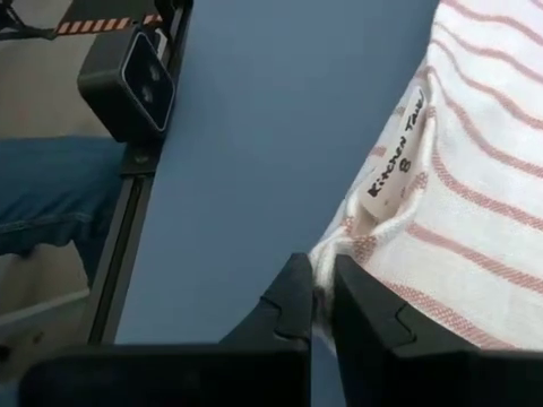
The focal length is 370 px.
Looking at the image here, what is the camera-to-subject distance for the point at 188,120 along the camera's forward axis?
23.3 cm

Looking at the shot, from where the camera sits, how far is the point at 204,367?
3.5 centimetres

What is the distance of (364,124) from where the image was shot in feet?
0.679

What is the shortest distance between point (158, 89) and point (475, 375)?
22.1 cm

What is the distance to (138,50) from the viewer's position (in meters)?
0.203

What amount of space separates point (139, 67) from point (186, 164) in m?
0.057

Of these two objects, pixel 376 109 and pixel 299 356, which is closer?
pixel 299 356

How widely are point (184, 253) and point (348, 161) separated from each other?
0.323 ft

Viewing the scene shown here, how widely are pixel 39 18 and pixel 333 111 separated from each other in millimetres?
2267

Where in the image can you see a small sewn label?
[402,155]

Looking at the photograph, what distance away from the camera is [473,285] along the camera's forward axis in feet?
0.448

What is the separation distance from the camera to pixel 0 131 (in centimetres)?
151.9

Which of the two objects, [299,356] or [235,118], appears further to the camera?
[235,118]

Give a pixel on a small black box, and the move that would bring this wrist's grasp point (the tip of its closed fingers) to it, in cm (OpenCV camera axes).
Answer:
(137, 80), offset (-8.8, -8.4, 9.1)

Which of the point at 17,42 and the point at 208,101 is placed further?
the point at 17,42

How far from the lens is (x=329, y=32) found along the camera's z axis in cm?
25.3

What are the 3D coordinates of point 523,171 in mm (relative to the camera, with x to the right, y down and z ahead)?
(114, -15, 158)

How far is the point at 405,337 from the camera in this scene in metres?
0.060

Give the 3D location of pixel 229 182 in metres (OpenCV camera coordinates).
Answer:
(-0.023, -0.012, 0.204)
